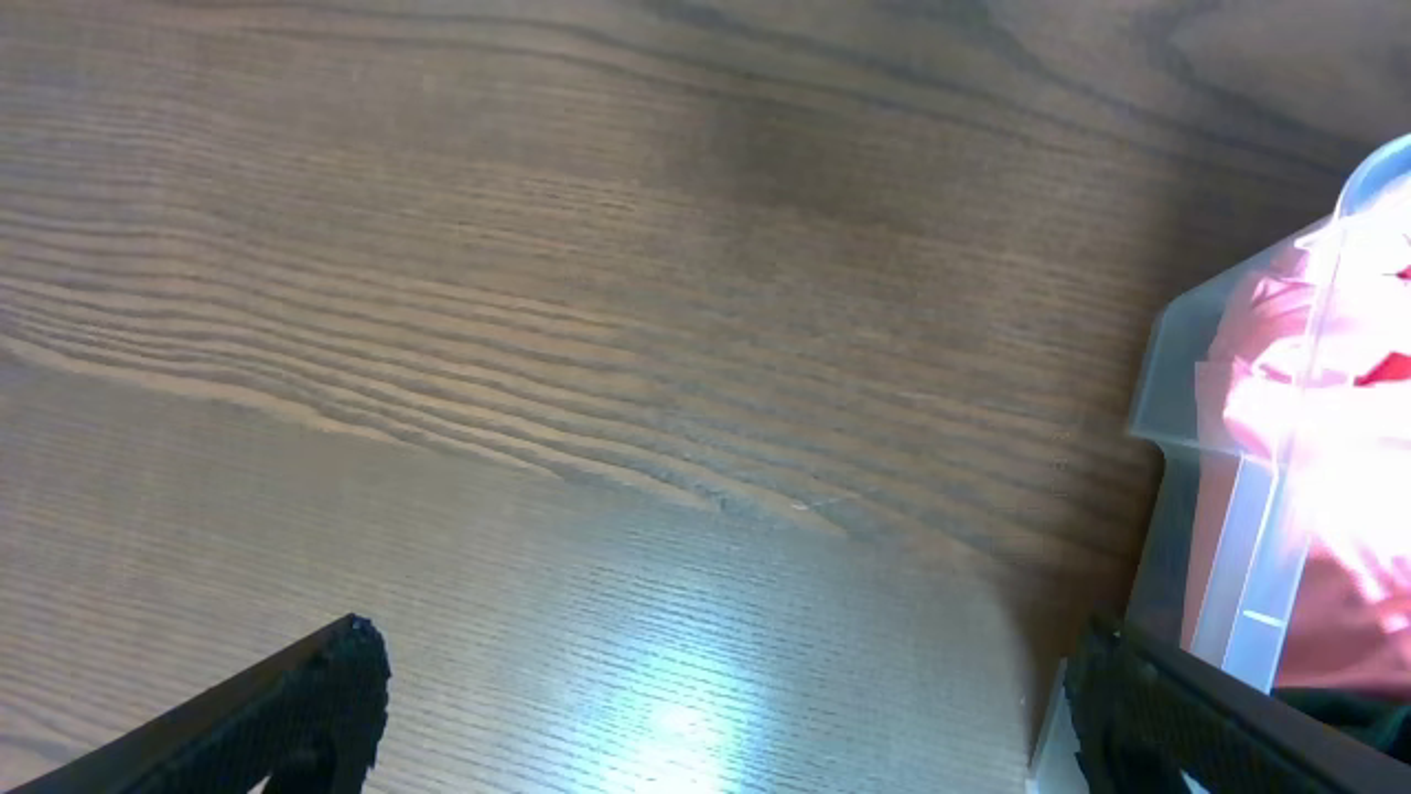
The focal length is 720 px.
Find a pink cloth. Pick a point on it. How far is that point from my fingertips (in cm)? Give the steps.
Where the fingertips would meet: pixel (702, 652), depth ≈ 9.5 cm
Pink cloth: pixel (1345, 455), depth ≈ 21.6 cm
Forward = object depth - fingertip depth = 21.6 - 9.5 = 12.1 cm
Right of the fingertips ≈ 19.5 cm
Down from the fingertips ≈ -1.6 cm
Distance = sqrt(forward^2 + right^2 + down^2) = sqrt(12.1^2 + 19.5^2 + (-1.6)^2) = 23.0 cm
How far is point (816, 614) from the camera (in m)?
0.33
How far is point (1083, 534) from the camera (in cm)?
31.7
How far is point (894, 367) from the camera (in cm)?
32.8
